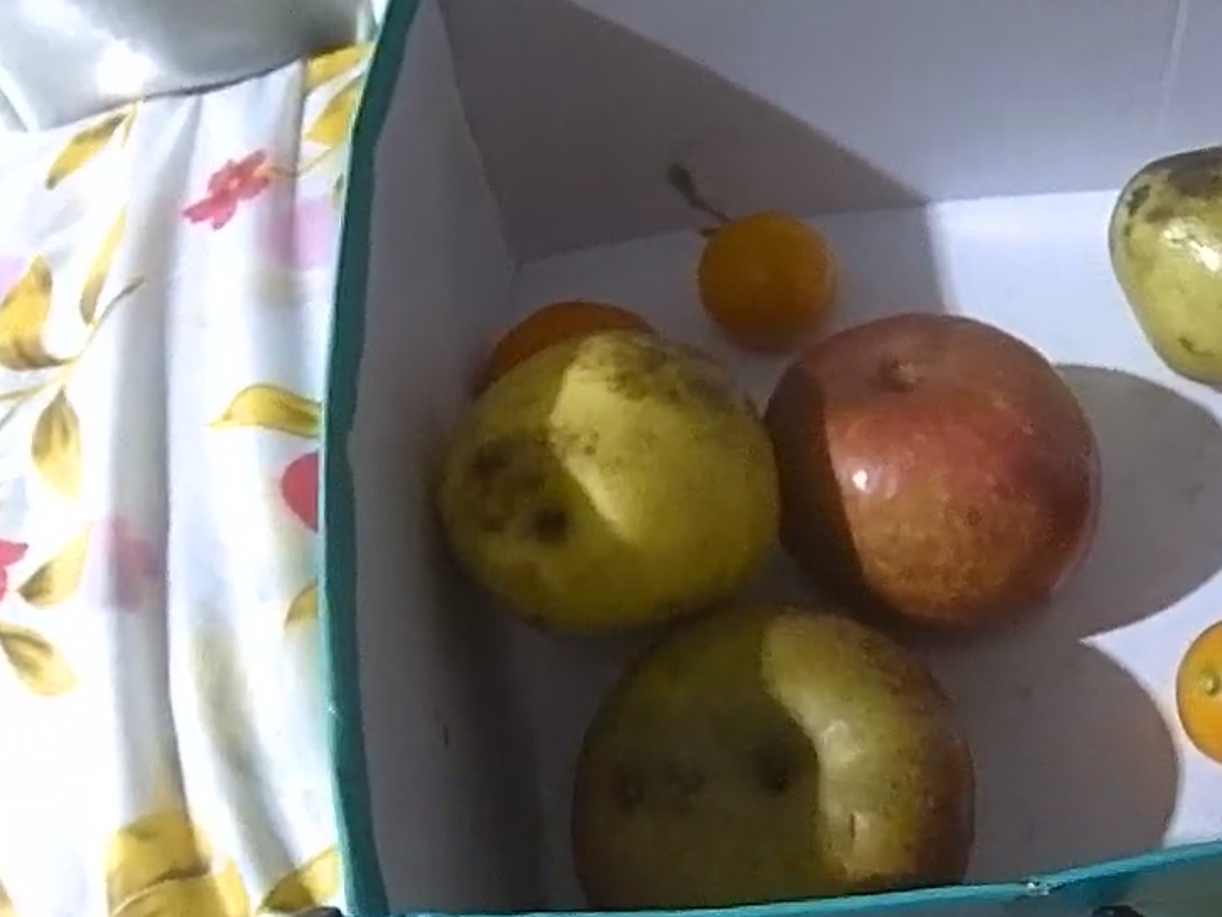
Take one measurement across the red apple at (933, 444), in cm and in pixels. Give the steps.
Actual size ≈ 6.3 cm
Endpoints: (914, 313), (961, 634)
Size in pixels = sqrt((961 - 914)^2 + (634 - 313)^2) = 324 px
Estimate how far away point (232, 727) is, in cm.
26.6
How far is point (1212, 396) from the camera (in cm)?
28.3
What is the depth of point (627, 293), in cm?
31.0
